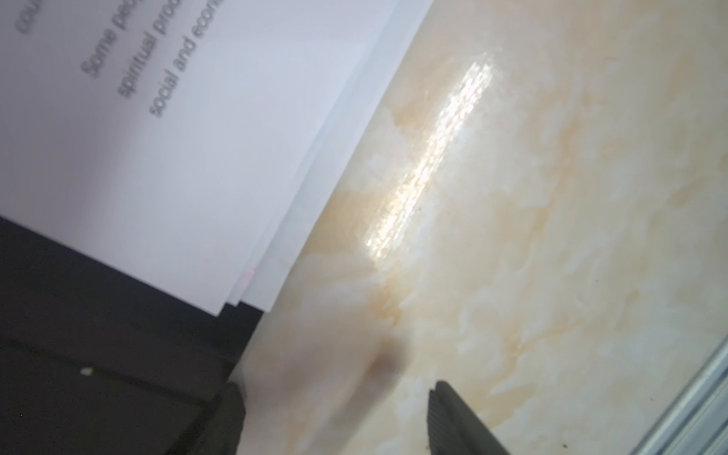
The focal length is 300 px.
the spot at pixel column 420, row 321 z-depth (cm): 10.2
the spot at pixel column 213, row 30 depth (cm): 6.0
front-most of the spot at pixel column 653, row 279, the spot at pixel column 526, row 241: spot at pixel column 526, row 241
